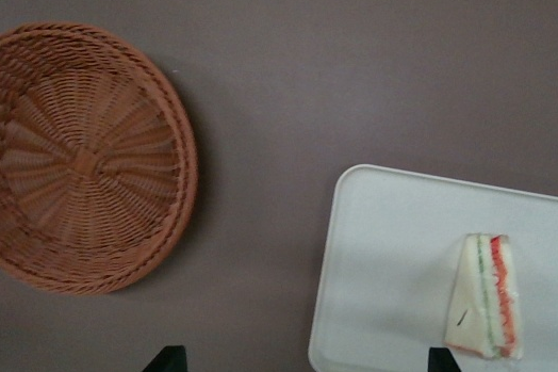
In the picture, does the path from the reddish-brown wicker basket located at <83, 156> to the cream tray located at <392, 268> go down or up? -> Down
Quick check: is the sandwich more than 4 centimeters wide? -> Yes
To reach the sandwich, does the cream tray located at <392, 268> need to go left or right, judging by the image? -> Right
If the robot picked up the reddish-brown wicker basket located at <83, 156>, would it need to carry it left or right to reach the cream tray located at <392, 268>? -> Right
